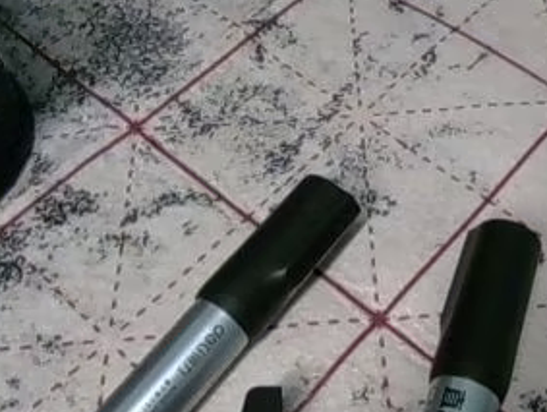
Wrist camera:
Query: The spot at pixel (91, 395) is how far from the camera?
A. 119 millimetres
B. 341 millimetres
C. 201 millimetres
Result: C.
Query: Which is the more distant of the spot at pixel (155, 134) and the spot at pixel (115, 345)?
A. the spot at pixel (115, 345)
B. the spot at pixel (155, 134)
Result: B.
Query: How far away from the viewer does the spot at pixel (406, 124) sit?
A. 50 millimetres
B. 85 millimetres
C. 142 millimetres
D. 238 millimetres
Result: D.
Query: What's the camera's distance to the spot at pixel (306, 149)?
A. 237 millimetres
B. 892 millimetres
C. 1729 millimetres
D. 460 millimetres
Result: A.
Query: How far away from the viewer does the spot at pixel (254, 115) sit?
A. 125 millimetres
B. 247 millimetres
C. 485 millimetres
D. 953 millimetres
Result: B.
Query: What distance is there between the spot at pixel (254, 115) and the spot at pixel (105, 175)?
A. 22 millimetres
B. 104 millimetres
C. 225 millimetres
D. 48 millimetres
Result: D.
Query: distance camera the spot at pixel (105, 175)
A. 239 millimetres
B. 167 millimetres
Result: A.
